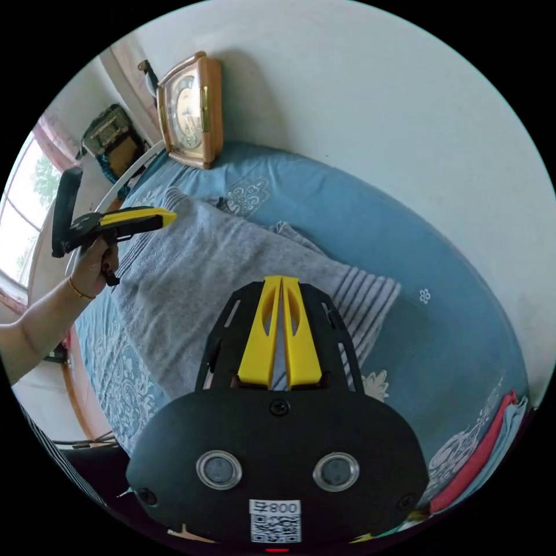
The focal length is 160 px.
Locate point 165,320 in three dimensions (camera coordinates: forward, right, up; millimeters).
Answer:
(231, -194, -64)

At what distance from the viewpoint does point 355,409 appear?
0.140 ft

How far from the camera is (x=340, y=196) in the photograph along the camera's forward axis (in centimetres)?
26.9

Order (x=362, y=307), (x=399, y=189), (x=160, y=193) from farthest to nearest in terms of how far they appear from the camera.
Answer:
(x=160, y=193) > (x=399, y=189) > (x=362, y=307)

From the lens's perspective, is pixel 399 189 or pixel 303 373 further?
pixel 399 189

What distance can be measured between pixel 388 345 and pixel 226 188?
43.2 cm

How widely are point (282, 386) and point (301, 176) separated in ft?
1.226

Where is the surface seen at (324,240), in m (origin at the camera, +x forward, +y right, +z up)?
(0.248, 0.071, 0.068)

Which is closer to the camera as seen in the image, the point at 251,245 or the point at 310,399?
the point at 310,399

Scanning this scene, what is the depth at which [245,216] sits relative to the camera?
0.287 meters

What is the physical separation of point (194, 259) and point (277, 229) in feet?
0.509

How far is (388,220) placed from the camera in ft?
0.786

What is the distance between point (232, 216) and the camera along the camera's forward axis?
28.5 cm

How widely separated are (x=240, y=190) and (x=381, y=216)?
0.951 feet

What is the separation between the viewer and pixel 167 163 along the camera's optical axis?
0.455 meters

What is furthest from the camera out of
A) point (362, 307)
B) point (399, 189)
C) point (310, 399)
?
point (399, 189)

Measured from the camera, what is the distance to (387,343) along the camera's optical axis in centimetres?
18.9

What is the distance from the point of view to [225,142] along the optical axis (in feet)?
1.319

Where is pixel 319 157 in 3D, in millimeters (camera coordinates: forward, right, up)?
(305, 91, 291)

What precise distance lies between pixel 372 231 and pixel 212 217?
0.297 m

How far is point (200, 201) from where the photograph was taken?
0.315 meters

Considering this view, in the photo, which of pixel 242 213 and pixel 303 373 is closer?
pixel 303 373

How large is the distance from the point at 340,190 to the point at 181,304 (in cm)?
35.2
